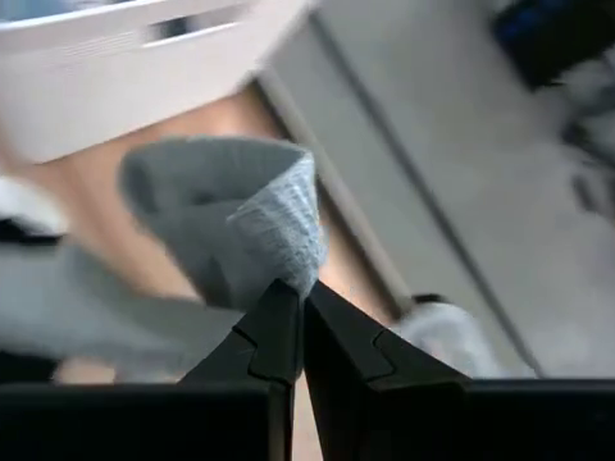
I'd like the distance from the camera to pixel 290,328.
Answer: around 0.08 m
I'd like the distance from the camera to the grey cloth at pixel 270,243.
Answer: around 0.10 m
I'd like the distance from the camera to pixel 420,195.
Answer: around 1.98 m
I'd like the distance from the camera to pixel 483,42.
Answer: around 2.55 m
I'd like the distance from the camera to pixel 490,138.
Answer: around 2.34 m
